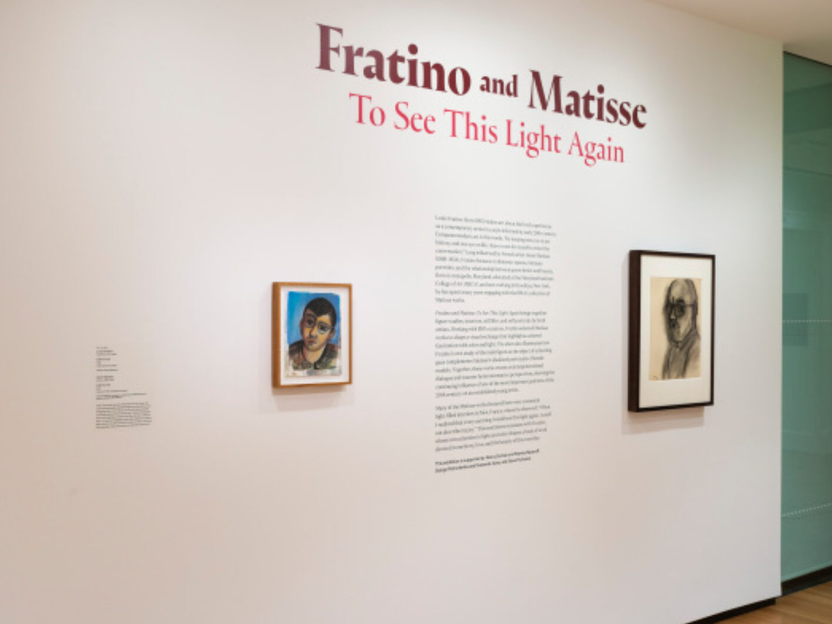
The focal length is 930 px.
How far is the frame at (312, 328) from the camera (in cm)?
327.1
